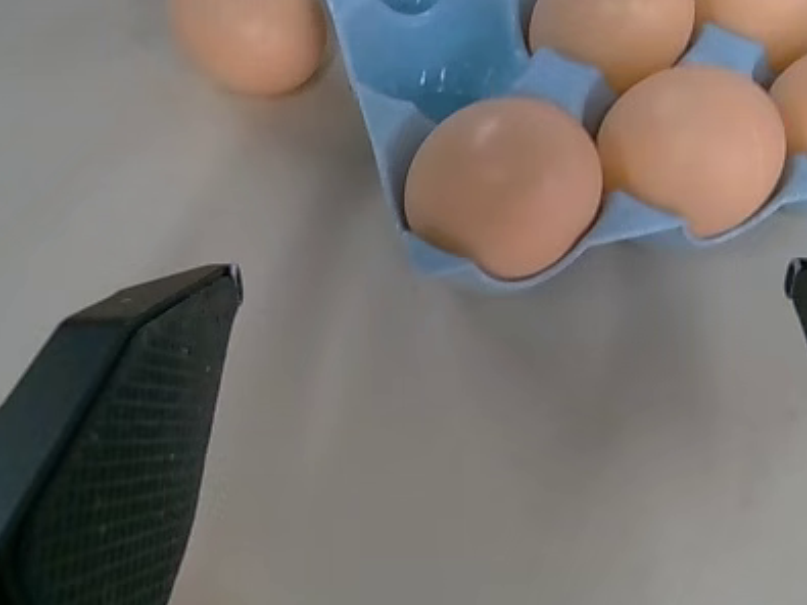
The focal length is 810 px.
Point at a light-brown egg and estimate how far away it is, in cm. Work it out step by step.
Position in the image: (691, 142)
Edge pixels: (615, 102), (775, 184)
Apparent size = √((775 − 615)² + (184 − 102)²) = 180 px
Physical size ≈ 4.2 cm
Distance from the camera = focal length × physical size ÷ apparent size = 810 × 4.2 ÷ 180 = 18.9 cm
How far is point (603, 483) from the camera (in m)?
0.159
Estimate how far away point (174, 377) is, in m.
0.081
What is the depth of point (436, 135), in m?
0.185
